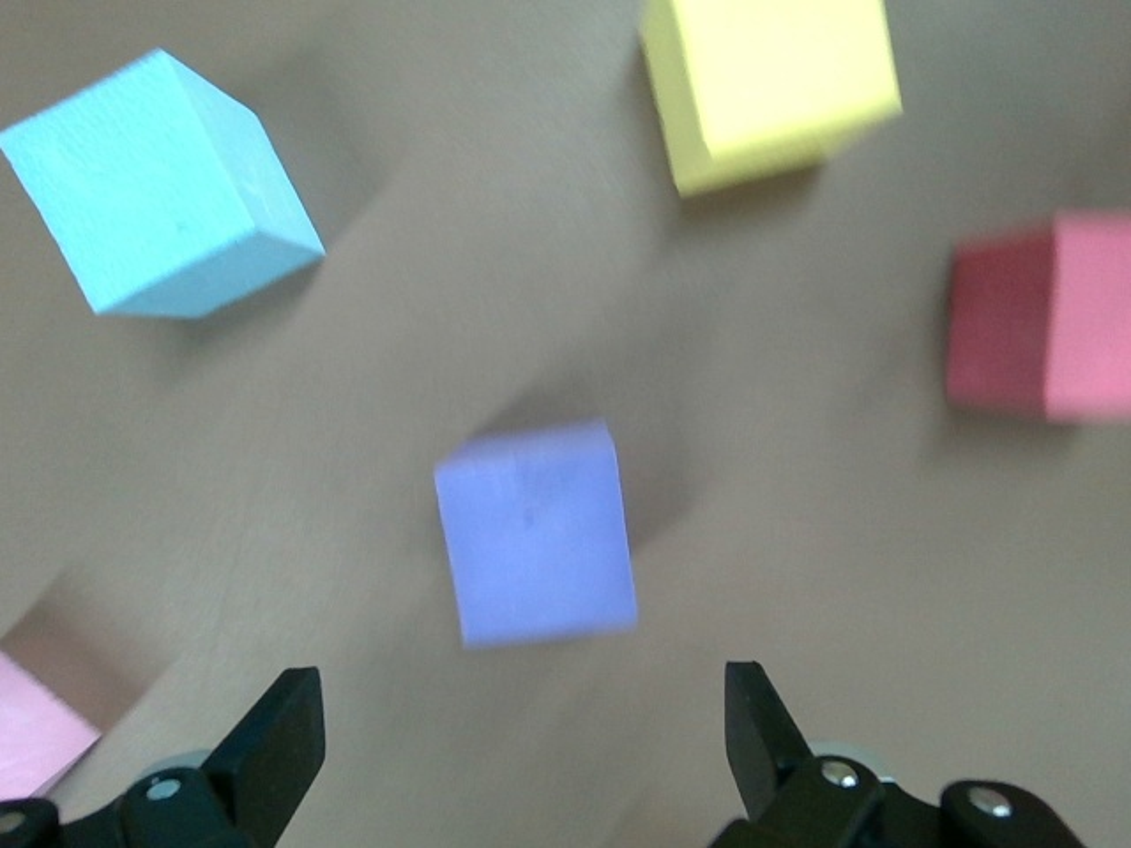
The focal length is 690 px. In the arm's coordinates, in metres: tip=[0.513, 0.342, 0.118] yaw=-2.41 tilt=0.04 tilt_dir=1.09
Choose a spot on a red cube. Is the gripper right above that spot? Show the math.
Red cube: at (1038, 318)
Going straight down, the gripper lands at: (542, 580)
Offset right in the picture ≈ 0.167 m
Offset up in the picture ≈ 0.084 m
Picture right, in the arm's axes = (cos(yaw), sin(yaw)) = (cos(-2.41), sin(-2.41)) = (-0.744, -0.668)
Picture up, in the arm's axes = (-sin(yaw), cos(yaw)) = (0.668, -0.744)
Move = offset right × picture right + offset up × picture up = 0.167 × (-0.744, -0.668) + 0.084 × (0.668, -0.744) = (-0.068, -0.174) m
New position = tip + move = (0.513, 0.342) + (-0.068, -0.174) = (0.445, 0.168) m
Length of the move = √((-0.068)² + (-0.174)²) = 0.187 m
Lined up (within 0.02 m)? 0.187 ≥ 0.02, so no
